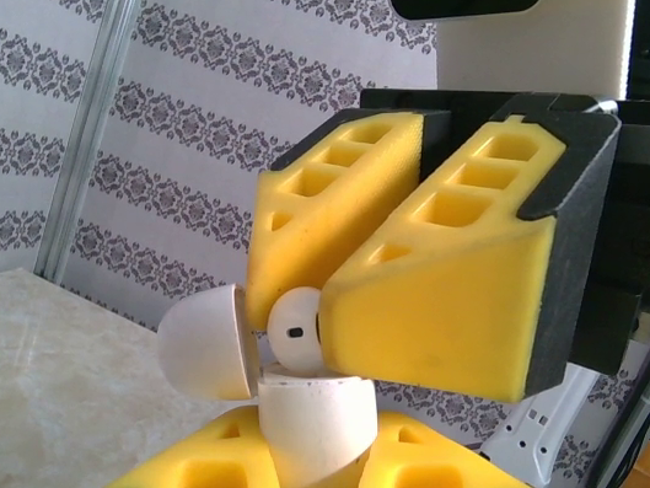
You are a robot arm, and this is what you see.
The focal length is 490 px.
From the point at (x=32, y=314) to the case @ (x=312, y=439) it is 770 millimetres.
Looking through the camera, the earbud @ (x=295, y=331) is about 81 millimetres away.
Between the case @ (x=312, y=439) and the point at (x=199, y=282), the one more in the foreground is the case @ (x=312, y=439).
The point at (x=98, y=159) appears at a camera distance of 872 millimetres.
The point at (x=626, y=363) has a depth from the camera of 748 millimetres.
